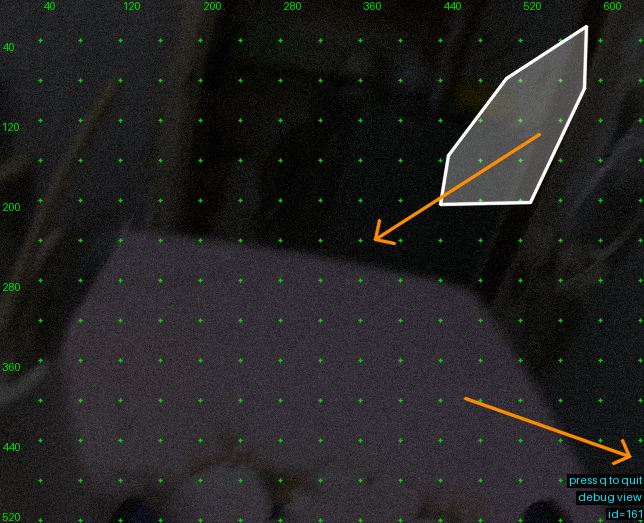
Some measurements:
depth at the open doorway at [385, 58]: 132.6 cm.
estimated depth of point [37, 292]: 9.8 cm.
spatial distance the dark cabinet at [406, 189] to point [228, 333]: 90.3 cm.
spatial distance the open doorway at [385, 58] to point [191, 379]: 131.8 cm.
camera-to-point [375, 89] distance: 142.4 cm.
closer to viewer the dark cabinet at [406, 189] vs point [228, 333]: Point [228, 333].
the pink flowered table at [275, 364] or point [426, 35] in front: The pink flowered table at [275, 364].
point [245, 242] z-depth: 170.3 cm.
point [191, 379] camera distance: 26.3 cm.
